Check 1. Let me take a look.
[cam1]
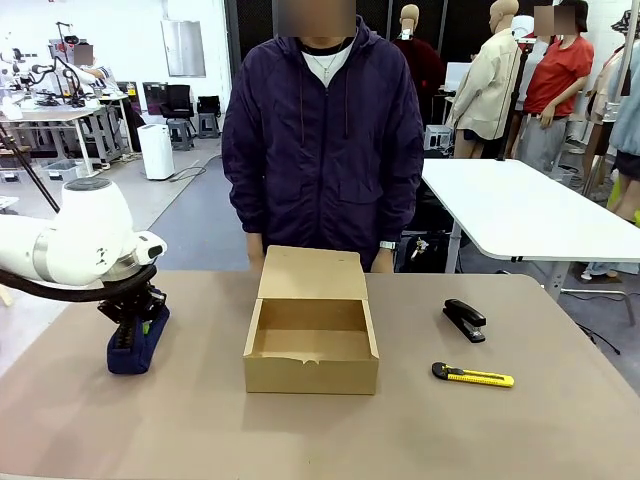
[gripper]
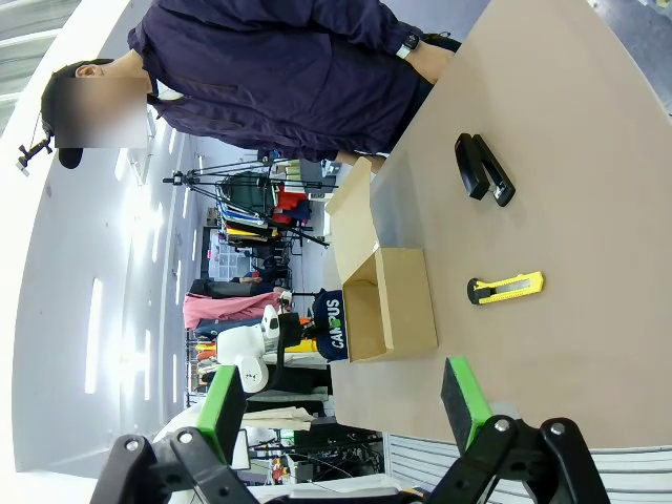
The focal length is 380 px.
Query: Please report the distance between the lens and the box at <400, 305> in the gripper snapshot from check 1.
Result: I'd estimate 0.604 metres.
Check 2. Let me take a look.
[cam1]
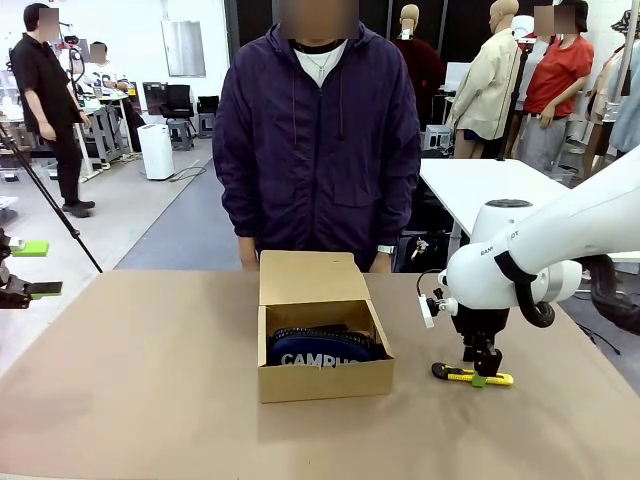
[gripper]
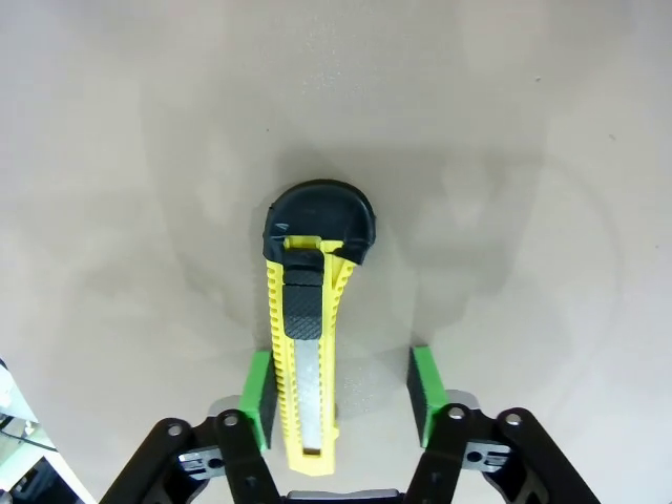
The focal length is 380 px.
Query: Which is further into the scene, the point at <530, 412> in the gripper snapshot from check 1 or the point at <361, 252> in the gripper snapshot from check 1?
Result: The point at <361, 252> in the gripper snapshot from check 1 lies farther out.
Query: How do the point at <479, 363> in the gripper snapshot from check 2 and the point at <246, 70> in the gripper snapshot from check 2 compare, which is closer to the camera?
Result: That would be the point at <246, 70> in the gripper snapshot from check 2.
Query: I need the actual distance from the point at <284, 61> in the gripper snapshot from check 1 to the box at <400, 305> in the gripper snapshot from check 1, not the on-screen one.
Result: Close to 0.495 metres.
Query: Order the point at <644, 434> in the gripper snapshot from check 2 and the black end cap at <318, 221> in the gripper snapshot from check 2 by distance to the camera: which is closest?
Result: Looks like the black end cap at <318, 221> in the gripper snapshot from check 2.
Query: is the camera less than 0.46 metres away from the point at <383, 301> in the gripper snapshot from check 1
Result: no
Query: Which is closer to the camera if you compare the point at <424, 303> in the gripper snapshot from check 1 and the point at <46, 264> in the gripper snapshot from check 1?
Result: That's the point at <424, 303> in the gripper snapshot from check 1.
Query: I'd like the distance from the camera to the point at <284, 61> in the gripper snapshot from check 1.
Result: Estimated at 0.653 metres.
